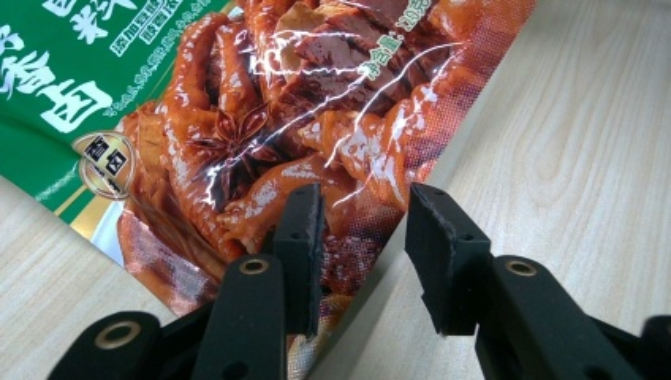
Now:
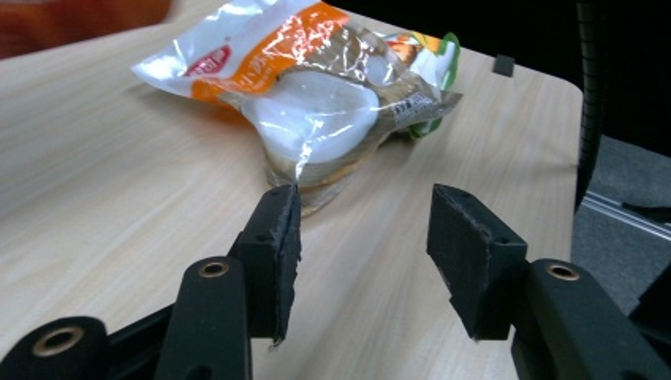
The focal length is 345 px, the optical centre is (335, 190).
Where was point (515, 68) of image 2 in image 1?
out of view
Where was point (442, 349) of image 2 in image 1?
hidden
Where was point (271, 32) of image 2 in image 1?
out of view
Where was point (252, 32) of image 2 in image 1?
out of view
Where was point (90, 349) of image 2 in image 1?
on the gripper
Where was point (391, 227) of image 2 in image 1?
[477, 130]
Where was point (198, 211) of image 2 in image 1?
hidden
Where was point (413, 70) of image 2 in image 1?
out of view
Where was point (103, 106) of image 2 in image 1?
out of view
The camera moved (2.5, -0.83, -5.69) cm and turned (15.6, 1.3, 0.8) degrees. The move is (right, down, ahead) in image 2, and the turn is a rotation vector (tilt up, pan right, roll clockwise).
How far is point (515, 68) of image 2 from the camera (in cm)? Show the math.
In image 1: out of view, so can't triangulate
Depth ≈ 37.7 cm
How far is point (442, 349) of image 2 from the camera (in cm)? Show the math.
In image 1: hidden, so can't triangulate
Depth ≈ 16.5 cm
